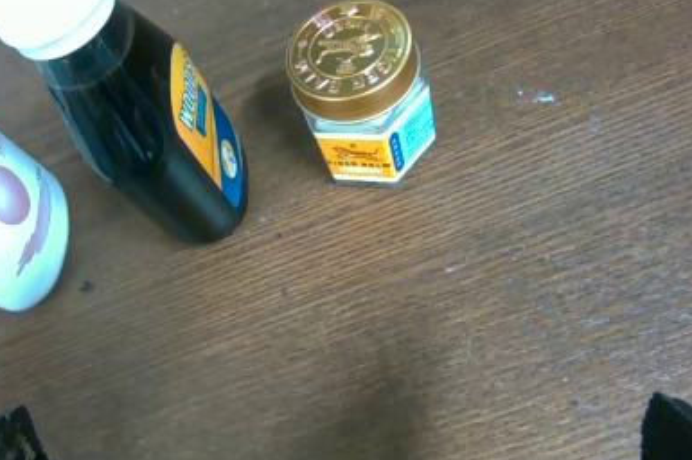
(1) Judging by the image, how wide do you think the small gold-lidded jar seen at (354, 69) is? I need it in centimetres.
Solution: 3.7
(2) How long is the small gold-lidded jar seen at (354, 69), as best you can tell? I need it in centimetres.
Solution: 5.8
